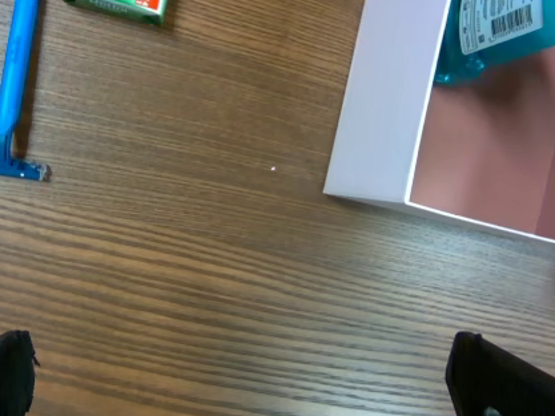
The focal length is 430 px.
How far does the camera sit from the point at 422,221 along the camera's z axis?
326 mm

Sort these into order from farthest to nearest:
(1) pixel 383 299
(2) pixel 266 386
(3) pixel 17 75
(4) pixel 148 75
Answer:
(1) pixel 383 299 → (2) pixel 266 386 → (4) pixel 148 75 → (3) pixel 17 75

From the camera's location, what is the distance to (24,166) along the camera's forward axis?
0.761 feet

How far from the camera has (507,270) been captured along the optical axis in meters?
0.355

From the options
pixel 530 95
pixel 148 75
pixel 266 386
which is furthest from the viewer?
pixel 530 95

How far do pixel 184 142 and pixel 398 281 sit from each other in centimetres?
18.3

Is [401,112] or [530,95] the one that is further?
[530,95]

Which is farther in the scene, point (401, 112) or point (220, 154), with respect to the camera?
point (220, 154)

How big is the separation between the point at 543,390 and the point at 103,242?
0.237 meters

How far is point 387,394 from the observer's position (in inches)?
12.95

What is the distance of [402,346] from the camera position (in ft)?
1.082

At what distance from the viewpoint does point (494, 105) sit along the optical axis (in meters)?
0.338

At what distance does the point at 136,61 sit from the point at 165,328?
0.168 m

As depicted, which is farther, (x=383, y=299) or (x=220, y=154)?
(x=383, y=299)

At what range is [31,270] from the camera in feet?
0.800

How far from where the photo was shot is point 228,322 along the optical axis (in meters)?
0.285

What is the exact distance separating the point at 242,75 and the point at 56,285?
17.4 cm

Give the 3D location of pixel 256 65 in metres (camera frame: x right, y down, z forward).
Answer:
(-0.014, -0.092, 0.277)

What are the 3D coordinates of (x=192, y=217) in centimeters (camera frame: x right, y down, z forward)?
(-5.5, 0.6, 27.2)

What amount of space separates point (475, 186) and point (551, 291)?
0.118m

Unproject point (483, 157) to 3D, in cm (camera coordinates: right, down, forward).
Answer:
(15.5, -3.8, 33.9)

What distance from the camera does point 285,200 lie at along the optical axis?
29.1 centimetres
